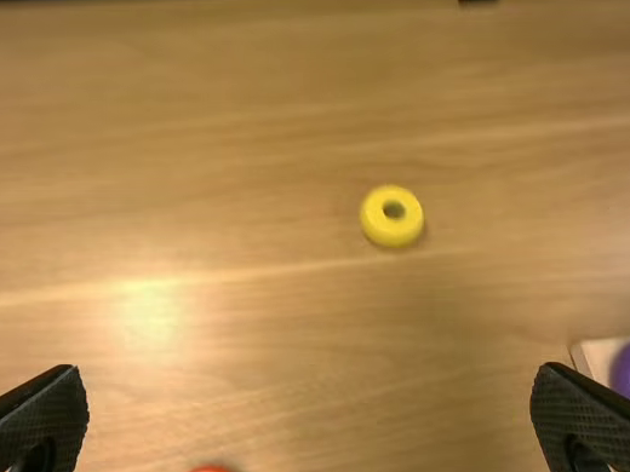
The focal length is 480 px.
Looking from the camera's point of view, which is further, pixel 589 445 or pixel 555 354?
pixel 555 354

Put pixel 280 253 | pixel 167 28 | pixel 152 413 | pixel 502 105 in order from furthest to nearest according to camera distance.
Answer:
pixel 167 28
pixel 502 105
pixel 280 253
pixel 152 413

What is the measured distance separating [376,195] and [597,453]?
0.300 meters

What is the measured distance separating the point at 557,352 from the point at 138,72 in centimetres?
42.6

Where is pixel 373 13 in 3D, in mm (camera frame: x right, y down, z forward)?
(63, -240, 505)

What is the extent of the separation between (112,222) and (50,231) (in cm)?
4.6

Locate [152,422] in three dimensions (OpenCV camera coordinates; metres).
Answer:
(-0.100, 0.115, 0.288)

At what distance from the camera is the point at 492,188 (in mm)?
393

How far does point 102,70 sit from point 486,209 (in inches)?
14.67

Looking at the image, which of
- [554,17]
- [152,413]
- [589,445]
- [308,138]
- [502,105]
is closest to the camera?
[589,445]

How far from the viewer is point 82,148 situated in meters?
0.394

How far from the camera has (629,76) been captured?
472 millimetres

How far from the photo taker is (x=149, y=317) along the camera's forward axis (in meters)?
0.323

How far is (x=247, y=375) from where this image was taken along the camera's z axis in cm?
30.6

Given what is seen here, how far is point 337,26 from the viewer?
0.491 metres

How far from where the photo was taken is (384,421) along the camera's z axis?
296 millimetres

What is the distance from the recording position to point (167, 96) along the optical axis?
1.409 ft

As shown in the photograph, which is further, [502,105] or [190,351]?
[502,105]

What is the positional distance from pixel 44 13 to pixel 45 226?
27.4 centimetres

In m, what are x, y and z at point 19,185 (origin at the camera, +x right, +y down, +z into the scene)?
(-0.238, -0.041, 0.372)

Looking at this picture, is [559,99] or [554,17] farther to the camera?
[554,17]

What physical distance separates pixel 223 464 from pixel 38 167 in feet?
0.915

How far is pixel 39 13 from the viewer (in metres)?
0.483
